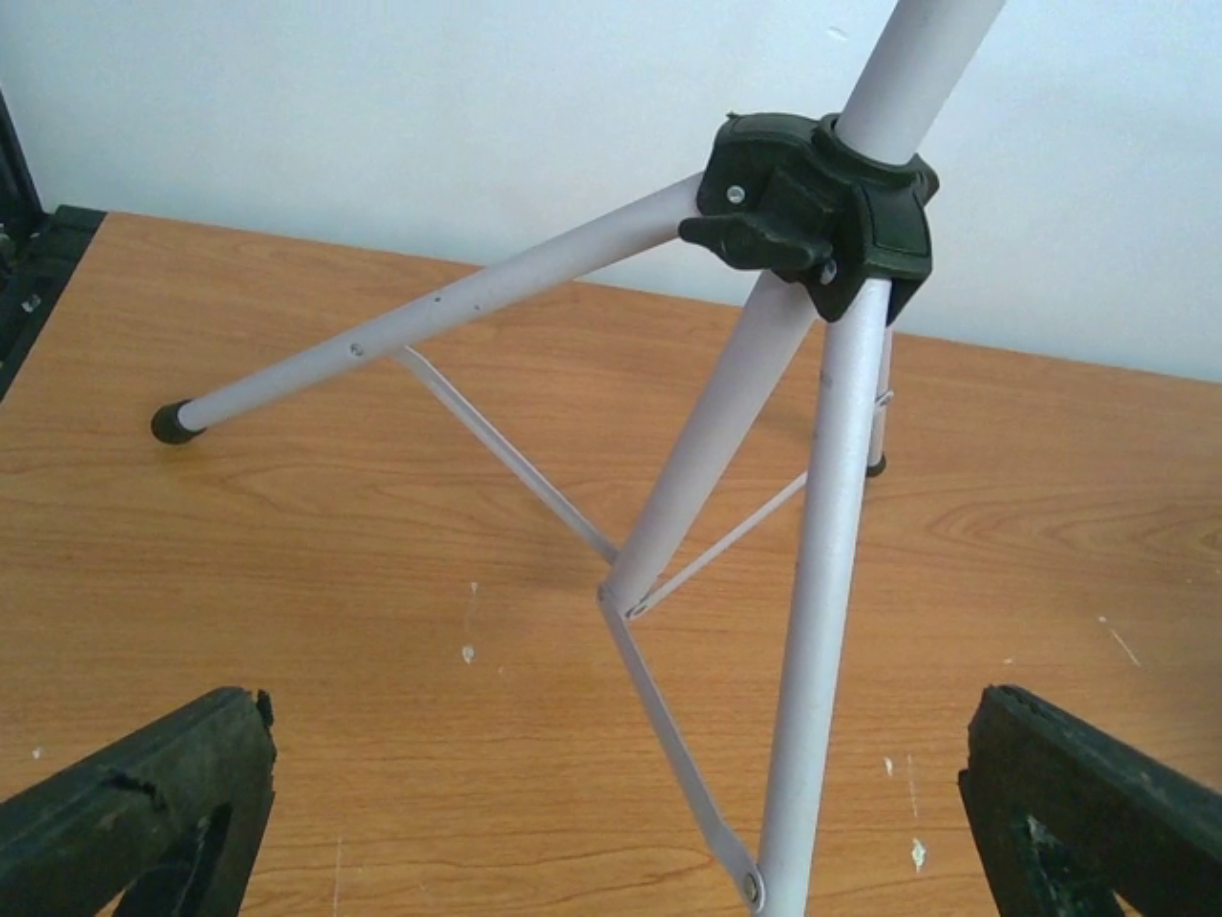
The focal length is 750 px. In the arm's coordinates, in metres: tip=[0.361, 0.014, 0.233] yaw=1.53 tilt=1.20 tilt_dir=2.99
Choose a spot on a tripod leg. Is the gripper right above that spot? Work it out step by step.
Tripod leg: at (778, 314)
Going straight down, the gripper lands: below the picture
Offset right in the picture ~ 0.047 m
Offset up in the picture ~ 0.122 m
Picture right, in the arm's axes = (cos(yaw), sin(yaw)) = (cos(1.53), sin(1.53)) = (0.041, 0.999)
Picture up, in the arm's axes = (-sin(yaw), cos(yaw)) = (-0.999, 0.041)
Move = offset right * picture right + offset up * picture up = 0.047 * (0.041, 0.999) + 0.122 * (-0.999, 0.041) = (-0.120, 0.052) m
Goal = tip + move = (0.361, 0.014) + (-0.120, 0.052) = (0.241, 0.066) m
Distance to move = sqrt((-0.120)**2 + 0.052**2) = 0.131 m
Lined up (within 0.02 m)? 0.131 >= 0.02, so no
